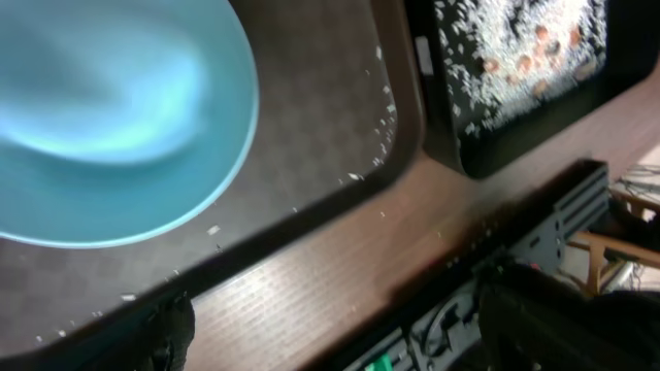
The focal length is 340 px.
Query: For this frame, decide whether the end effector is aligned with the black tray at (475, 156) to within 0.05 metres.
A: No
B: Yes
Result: A
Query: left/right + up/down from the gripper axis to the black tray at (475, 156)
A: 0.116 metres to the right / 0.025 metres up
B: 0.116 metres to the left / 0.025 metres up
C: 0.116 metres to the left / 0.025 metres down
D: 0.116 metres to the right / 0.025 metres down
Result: D
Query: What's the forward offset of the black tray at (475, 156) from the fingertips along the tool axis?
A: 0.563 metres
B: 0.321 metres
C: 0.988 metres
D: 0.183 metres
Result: D
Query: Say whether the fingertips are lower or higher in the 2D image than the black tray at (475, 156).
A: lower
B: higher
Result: A
